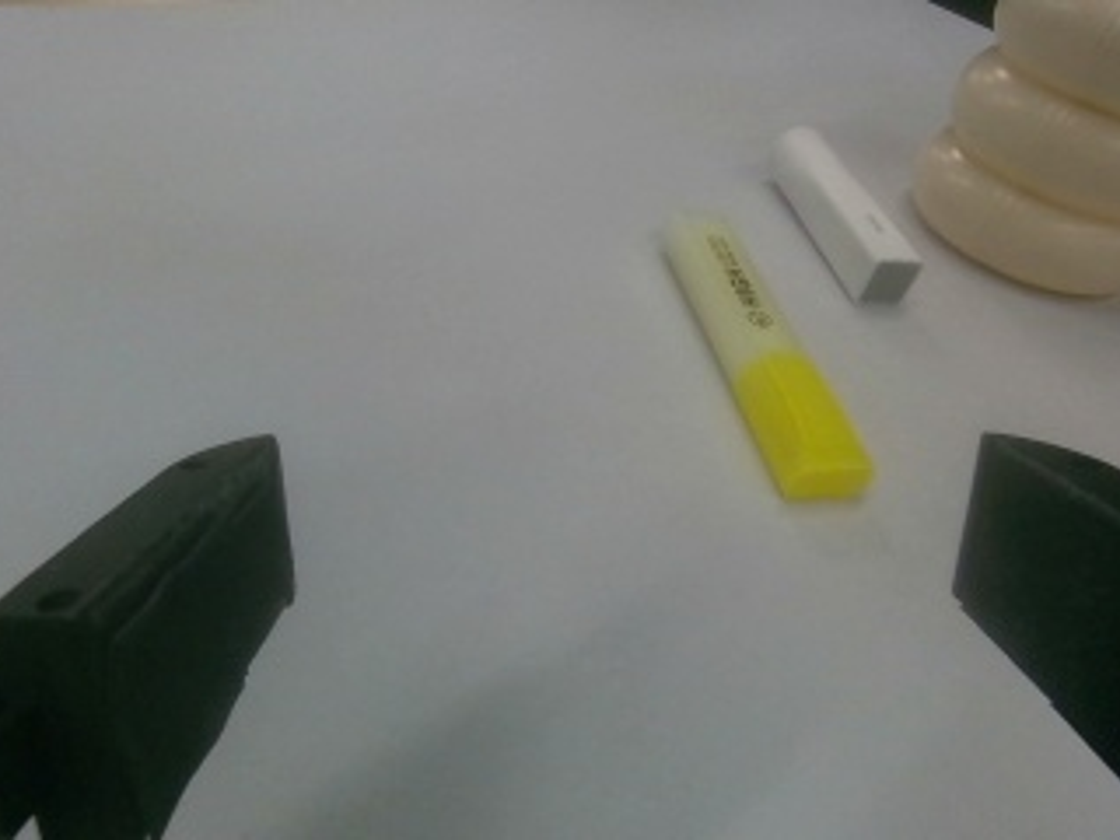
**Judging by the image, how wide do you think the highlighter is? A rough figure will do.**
approximately 23 millimeters

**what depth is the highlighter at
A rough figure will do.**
approximately 213 millimeters

